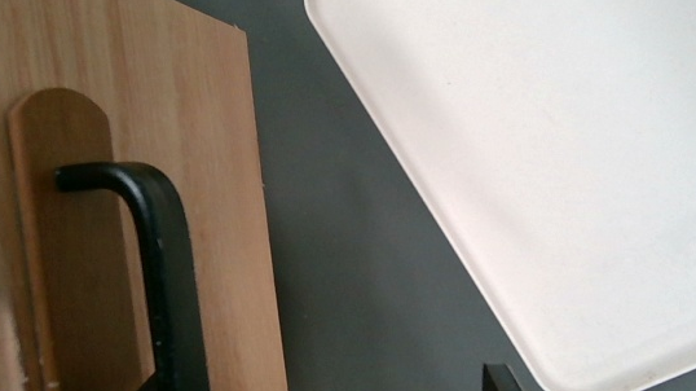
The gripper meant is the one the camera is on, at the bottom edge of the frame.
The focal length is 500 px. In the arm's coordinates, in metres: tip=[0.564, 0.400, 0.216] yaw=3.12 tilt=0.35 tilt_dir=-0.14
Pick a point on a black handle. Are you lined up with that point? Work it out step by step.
Black handle: at (175, 317)
Going straight down, the gripper lands at: (455, 246)
Gap right in the picture ≈ -0.023 m
Gap up in the picture ≈ 0.028 m (measured in the arm's xy plane; from this camera angle, the point appears below the landing spot)
Picture right, in the arm's axes = (cos(yaw), sin(yaw)) = (cos(3.12), sin(3.12)) = (-1.000, 0.022)
Picture up, in the arm's axes = (-sin(yaw), cos(yaw)) = (-0.022, -1.000)
Move = gap right * picture right + gap up * picture up = -0.023 * (-1.000, 0.022) + 0.028 * (-0.022, -1.000) = (0.022, -0.029) m
Goal = tip + move = (0.564, 0.400) + (0.022, -0.029) = (0.586, 0.371) m
Distance to move = sqrt(0.022^2 + (-0.029)^2) = 0.036 m
Lined up (within 0.02 m)? 0.036 >= 0.02, so no
